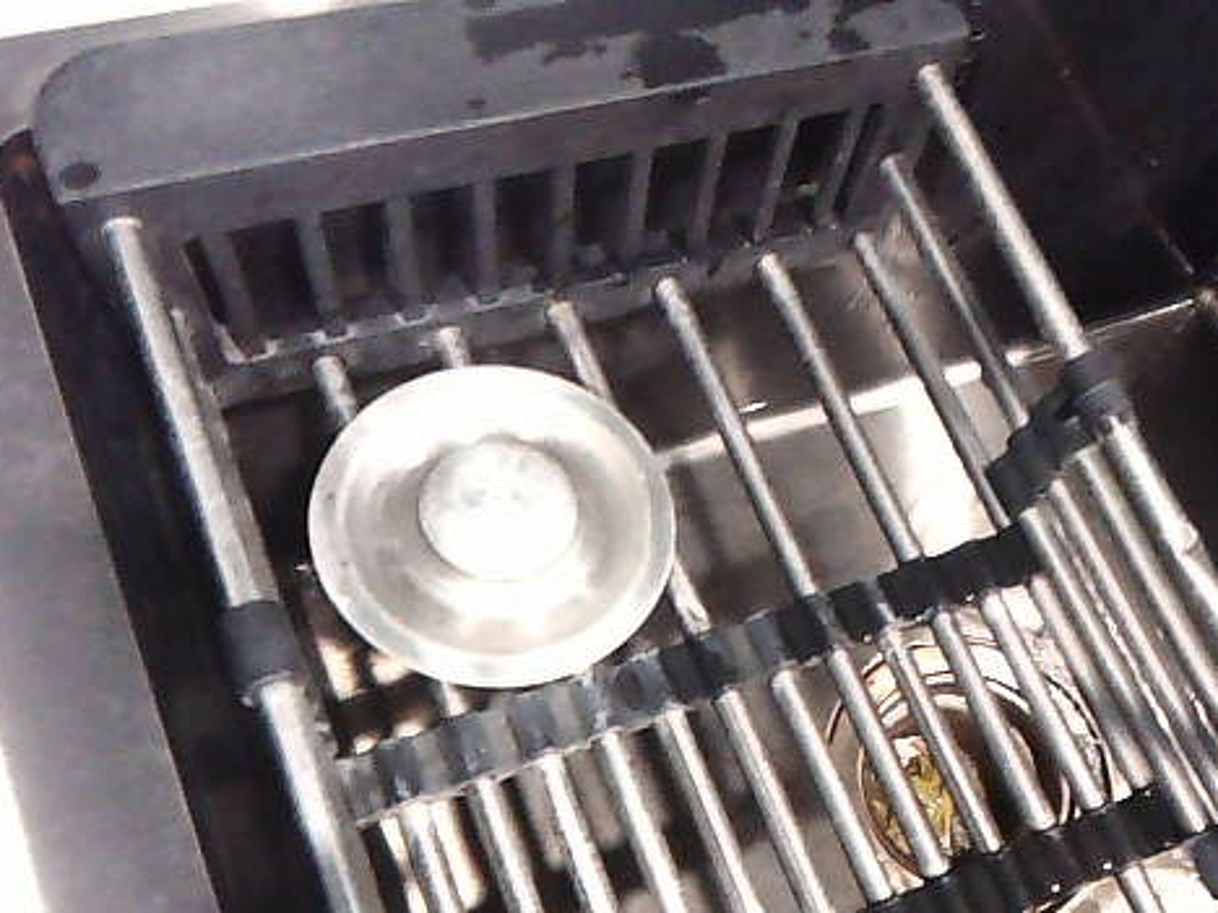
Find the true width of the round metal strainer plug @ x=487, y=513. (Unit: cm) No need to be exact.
I'd say 9 cm.

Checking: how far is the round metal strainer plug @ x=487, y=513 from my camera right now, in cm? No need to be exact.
It's roughly 28 cm from the lens.

